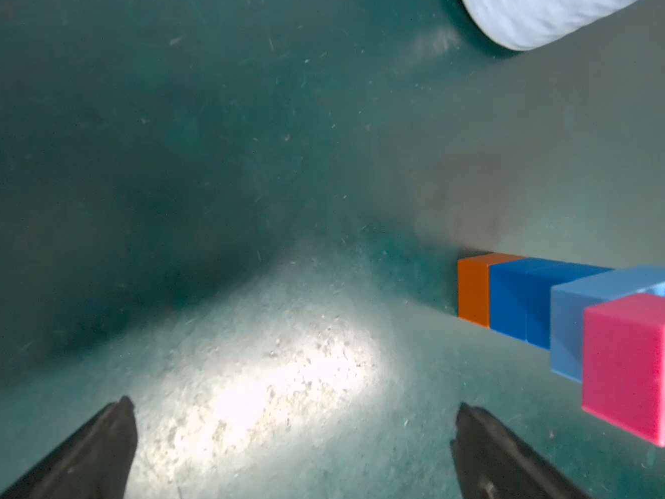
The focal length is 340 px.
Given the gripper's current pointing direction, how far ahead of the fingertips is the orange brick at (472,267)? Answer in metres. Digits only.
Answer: 0.086
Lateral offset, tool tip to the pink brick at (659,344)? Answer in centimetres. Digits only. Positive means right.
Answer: 9.4
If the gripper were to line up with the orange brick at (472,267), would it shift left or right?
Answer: right
